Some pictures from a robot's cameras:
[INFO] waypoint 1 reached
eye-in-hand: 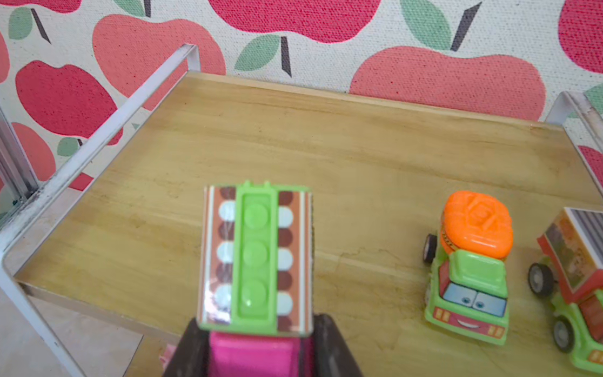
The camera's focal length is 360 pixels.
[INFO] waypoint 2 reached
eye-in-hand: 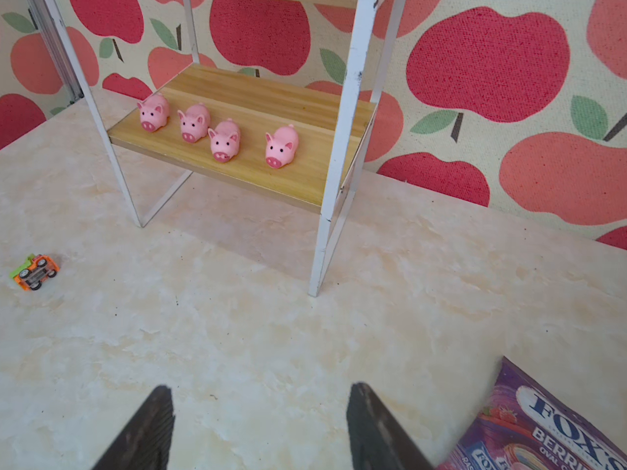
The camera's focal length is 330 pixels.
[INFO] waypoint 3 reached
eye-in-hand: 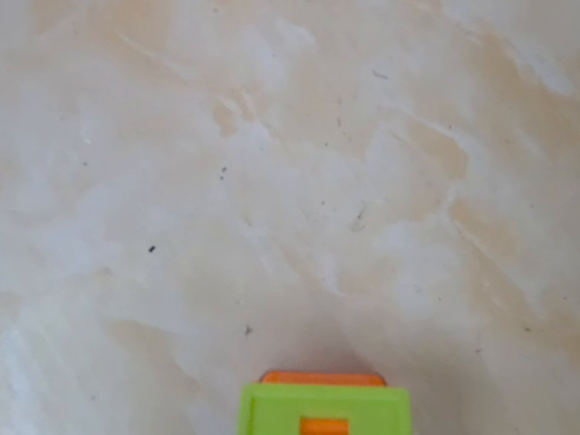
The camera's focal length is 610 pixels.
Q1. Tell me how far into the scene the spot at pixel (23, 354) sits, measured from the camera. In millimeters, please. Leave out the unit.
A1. 121

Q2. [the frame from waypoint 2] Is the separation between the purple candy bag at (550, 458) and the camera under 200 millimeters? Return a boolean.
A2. false

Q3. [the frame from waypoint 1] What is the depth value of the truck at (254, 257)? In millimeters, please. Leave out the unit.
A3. 81

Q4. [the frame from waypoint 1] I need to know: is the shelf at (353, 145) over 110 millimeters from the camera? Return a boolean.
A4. true

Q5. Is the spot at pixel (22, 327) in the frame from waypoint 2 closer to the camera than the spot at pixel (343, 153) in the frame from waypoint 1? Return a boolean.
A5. false

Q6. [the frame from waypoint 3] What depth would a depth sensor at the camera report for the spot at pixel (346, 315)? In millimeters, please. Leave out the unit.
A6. 121

